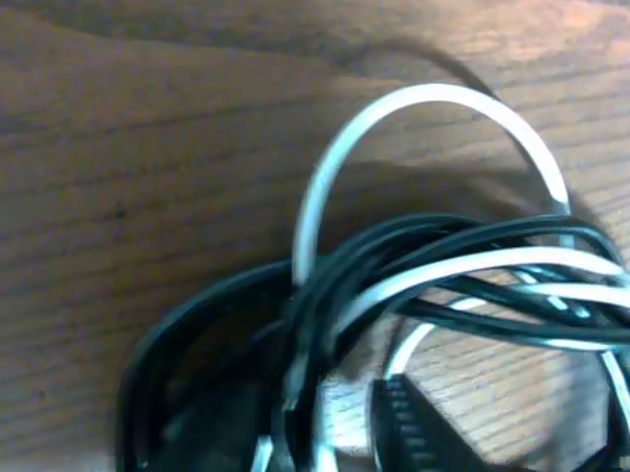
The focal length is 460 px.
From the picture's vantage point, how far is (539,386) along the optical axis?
0.124 m

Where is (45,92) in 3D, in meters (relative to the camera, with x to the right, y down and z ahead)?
(-0.046, -0.024, 0.077)

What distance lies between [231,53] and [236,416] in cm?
6.5

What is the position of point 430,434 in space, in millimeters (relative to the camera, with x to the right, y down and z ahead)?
(18, 30, 68)

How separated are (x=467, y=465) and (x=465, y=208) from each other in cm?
6.1

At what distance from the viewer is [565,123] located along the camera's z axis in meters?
0.111

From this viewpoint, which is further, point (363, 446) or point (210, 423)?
point (363, 446)

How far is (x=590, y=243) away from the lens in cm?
11.1

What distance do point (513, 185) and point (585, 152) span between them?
0.077 ft

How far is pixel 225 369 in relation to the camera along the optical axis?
91 mm

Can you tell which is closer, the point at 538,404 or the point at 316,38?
the point at 316,38

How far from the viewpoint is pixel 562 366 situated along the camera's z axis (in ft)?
0.410

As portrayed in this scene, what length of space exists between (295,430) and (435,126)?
0.070m

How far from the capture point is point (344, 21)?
0.296 ft

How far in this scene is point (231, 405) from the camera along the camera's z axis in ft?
0.253

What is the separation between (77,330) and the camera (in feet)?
0.278

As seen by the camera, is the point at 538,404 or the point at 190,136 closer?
the point at 190,136
